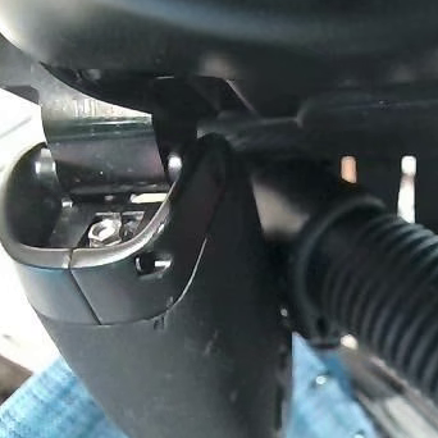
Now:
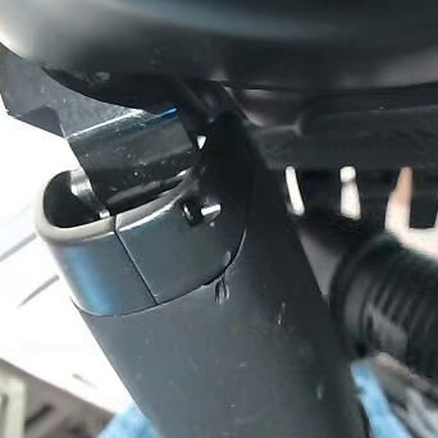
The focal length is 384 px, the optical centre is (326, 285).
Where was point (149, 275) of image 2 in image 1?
moved
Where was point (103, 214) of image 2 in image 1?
moved
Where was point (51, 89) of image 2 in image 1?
moved
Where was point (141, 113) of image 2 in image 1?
moved
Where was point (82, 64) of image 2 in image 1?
on the gripper
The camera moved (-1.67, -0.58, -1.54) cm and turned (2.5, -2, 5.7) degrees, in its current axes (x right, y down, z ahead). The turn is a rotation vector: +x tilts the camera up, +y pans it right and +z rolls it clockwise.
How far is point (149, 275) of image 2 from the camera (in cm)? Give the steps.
Match in image 1: it moved, so can't triangulate
Depth by eye ≈ 5.7 cm
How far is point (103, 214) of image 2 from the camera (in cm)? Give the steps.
Match in image 1: it moved, so can't triangulate
Depth by eye ≈ 5.8 cm
